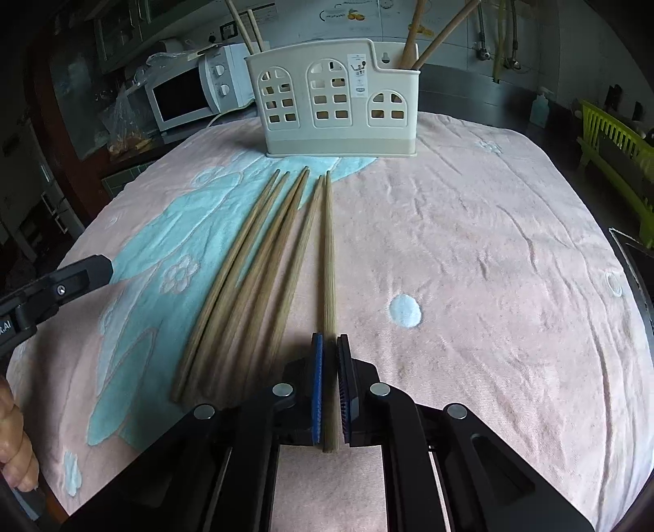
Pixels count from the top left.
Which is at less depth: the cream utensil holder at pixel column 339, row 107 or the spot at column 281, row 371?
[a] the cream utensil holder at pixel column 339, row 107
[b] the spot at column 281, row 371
[b] the spot at column 281, row 371
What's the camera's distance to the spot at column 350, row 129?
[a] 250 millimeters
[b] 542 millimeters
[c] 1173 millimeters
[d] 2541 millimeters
[a] 250 millimeters
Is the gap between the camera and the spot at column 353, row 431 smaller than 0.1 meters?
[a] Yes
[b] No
[a] Yes
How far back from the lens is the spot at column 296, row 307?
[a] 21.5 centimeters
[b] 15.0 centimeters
[b] 15.0 centimeters
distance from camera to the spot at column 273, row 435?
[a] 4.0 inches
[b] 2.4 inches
[b] 2.4 inches
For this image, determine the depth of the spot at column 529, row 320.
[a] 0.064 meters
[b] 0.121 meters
[b] 0.121 meters
